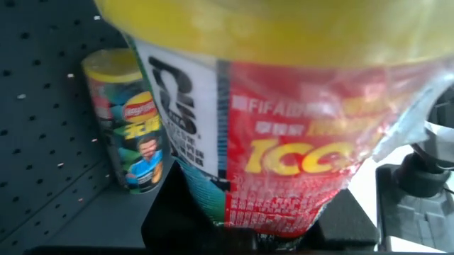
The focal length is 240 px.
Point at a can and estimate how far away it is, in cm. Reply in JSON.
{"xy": [120, 93], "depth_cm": 23.6}
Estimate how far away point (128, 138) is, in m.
0.274
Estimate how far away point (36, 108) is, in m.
0.223
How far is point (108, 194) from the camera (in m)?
0.342
